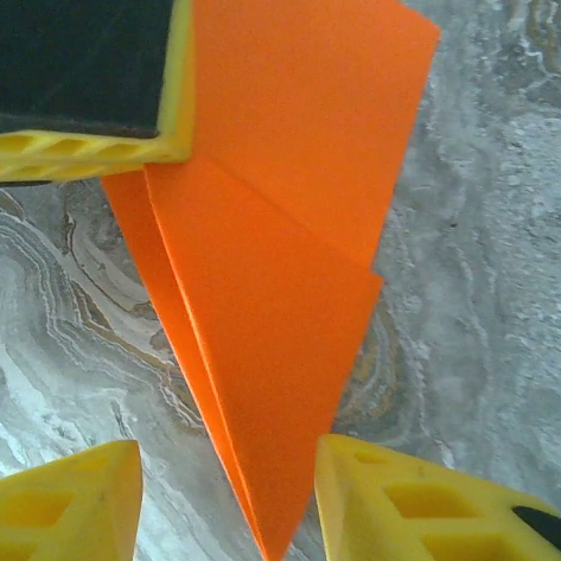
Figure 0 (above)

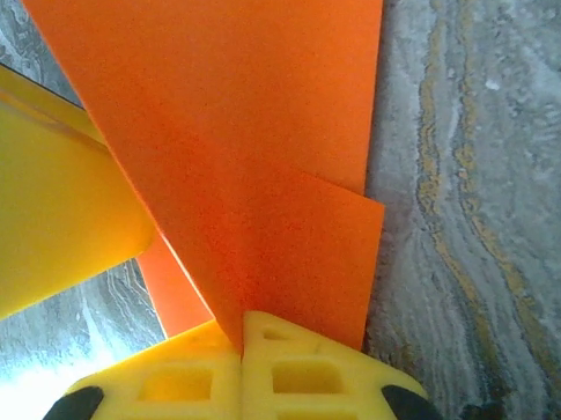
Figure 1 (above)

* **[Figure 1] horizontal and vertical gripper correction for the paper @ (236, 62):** Left by 0.1 centimeters, then up by 5.3 centimeters
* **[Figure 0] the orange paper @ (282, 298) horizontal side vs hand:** Right
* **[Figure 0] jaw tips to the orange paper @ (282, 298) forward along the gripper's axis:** 4.9 centimeters
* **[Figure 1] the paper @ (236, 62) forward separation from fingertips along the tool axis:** 1.6 centimeters
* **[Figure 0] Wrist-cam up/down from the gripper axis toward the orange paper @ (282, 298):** Up
